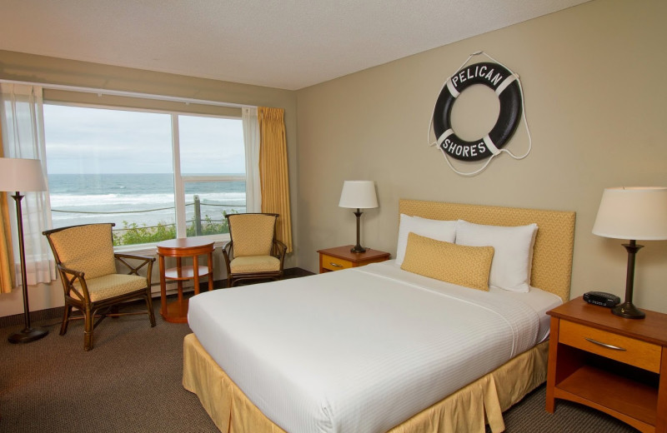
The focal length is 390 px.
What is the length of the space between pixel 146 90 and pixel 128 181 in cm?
102

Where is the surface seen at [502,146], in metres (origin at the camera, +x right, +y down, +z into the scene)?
(1.30, -0.54, 3.00)

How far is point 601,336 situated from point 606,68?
1647 millimetres

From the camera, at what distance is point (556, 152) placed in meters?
2.71

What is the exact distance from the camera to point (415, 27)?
9.64 ft

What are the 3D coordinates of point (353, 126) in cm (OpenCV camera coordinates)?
(23, -102, 437)

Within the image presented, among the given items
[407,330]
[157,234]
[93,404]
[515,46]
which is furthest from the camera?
[157,234]

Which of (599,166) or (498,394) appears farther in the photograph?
(599,166)

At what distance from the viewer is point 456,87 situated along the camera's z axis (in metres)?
3.26

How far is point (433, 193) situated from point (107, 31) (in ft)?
9.84

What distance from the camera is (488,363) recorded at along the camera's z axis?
202 centimetres

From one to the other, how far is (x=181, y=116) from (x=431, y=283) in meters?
3.42

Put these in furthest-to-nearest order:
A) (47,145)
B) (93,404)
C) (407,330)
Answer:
1. (47,145)
2. (93,404)
3. (407,330)

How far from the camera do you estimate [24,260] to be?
129 inches

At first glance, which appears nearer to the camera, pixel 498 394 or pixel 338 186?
pixel 498 394

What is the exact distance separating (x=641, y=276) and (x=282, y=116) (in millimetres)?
4032

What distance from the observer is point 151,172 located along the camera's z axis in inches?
174

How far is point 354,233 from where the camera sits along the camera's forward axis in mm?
4496

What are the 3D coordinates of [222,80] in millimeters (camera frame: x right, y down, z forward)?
(-1326, -1624, 4621)

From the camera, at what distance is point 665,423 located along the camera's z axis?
1868mm

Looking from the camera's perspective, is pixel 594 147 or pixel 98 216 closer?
pixel 594 147

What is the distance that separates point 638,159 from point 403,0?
5.73ft

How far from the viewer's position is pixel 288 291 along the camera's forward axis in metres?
2.62
